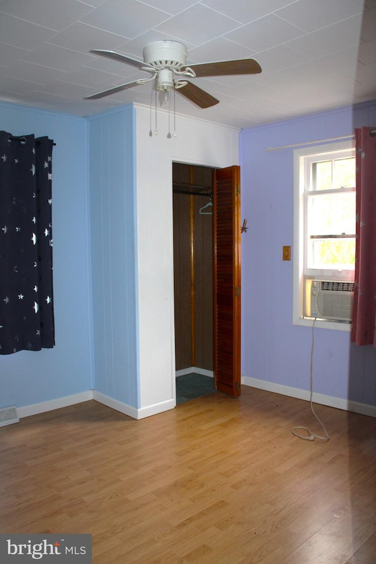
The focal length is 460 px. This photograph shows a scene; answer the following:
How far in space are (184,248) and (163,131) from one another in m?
1.40

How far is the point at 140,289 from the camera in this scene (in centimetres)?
360

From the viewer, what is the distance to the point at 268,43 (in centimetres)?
244

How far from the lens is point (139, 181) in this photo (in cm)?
354

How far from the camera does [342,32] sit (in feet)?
7.59

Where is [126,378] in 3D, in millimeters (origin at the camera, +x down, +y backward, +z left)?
(788, -3746, 504)

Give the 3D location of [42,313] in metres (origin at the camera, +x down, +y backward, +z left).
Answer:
(0.25, -3.63, 1.16)

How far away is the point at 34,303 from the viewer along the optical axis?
354cm

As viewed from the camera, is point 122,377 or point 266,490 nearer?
point 266,490

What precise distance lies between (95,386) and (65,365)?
37 cm

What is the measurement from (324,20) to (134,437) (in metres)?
2.84

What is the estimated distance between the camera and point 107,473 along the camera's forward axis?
9.23ft

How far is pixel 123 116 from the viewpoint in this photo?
11.7 feet

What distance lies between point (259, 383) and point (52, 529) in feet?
8.45

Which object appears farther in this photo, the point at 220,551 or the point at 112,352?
the point at 112,352

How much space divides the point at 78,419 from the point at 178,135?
2469mm

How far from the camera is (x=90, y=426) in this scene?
3.54 metres

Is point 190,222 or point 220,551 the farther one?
point 190,222

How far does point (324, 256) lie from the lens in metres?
3.99

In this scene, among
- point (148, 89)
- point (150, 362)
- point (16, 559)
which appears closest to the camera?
point (16, 559)

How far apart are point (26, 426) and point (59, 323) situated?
2.81ft

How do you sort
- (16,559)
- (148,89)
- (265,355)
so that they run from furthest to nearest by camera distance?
1. (265,355)
2. (148,89)
3. (16,559)

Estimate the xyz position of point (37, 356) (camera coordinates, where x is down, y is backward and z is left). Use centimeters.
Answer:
(62, -375, 123)
